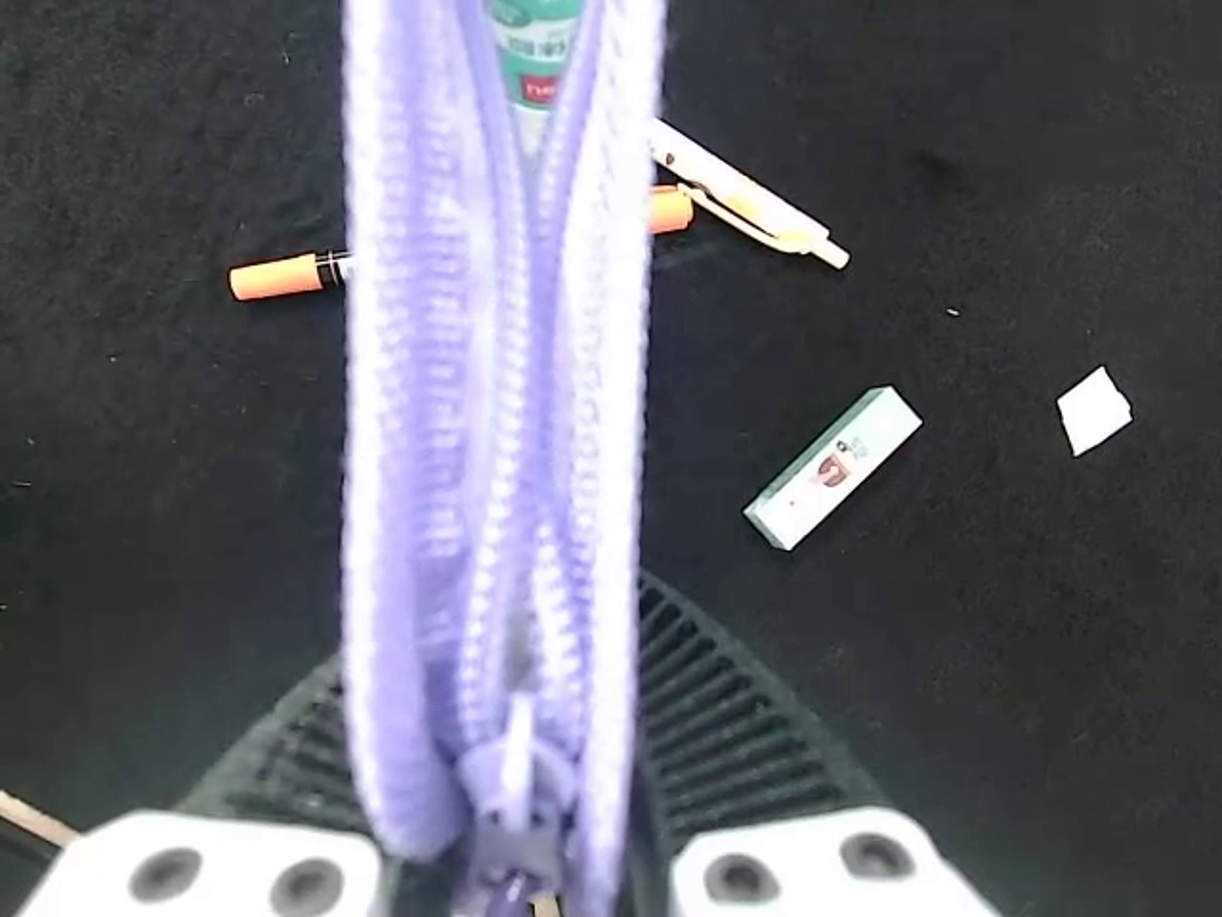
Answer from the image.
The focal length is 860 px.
how wide the small white scrap is?
about 2.4 cm

